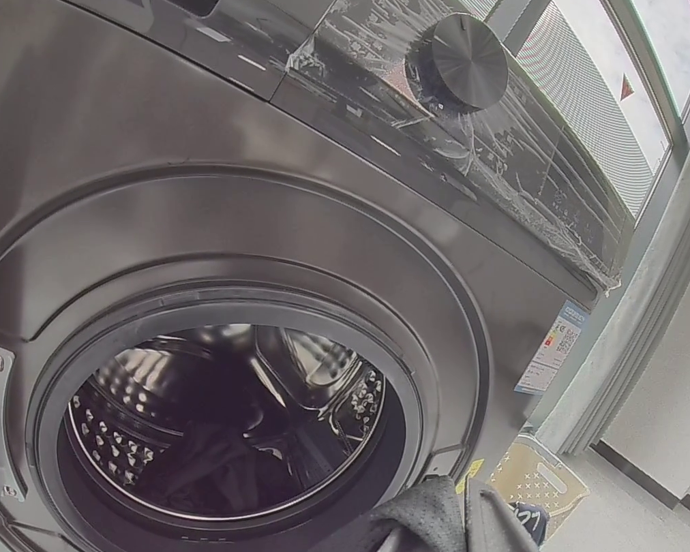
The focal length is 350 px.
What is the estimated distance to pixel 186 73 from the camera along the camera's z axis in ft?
0.520

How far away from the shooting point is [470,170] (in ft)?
0.704

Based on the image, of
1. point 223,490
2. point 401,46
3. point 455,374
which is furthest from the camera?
point 223,490

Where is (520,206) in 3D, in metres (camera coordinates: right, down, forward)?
(0.126, -0.053, 0.235)

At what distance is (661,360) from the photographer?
5.285ft

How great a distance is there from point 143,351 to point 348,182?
1.462 feet

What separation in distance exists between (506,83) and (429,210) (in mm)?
96

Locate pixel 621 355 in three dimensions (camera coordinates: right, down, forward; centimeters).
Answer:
(141.2, 41.4, 143.4)

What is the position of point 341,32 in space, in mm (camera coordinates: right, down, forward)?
(-8, -122, 163)

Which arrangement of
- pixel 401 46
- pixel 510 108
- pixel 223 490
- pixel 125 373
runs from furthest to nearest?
pixel 125 373 → pixel 223 490 → pixel 510 108 → pixel 401 46

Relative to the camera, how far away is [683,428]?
4.501 ft

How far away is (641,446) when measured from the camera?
155.7 centimetres

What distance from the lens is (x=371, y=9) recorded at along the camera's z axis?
0.542ft

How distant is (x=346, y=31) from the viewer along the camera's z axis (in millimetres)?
164

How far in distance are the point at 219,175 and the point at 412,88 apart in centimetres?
11.3

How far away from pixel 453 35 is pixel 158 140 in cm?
16.3

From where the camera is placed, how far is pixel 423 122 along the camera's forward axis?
194 mm

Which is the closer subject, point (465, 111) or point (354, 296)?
point (465, 111)

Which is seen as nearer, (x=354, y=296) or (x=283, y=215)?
(x=283, y=215)

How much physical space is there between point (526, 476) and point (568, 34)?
5.106ft

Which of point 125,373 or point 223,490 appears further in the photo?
point 125,373

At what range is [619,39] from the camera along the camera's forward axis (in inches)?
42.28

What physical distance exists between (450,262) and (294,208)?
0.113 m
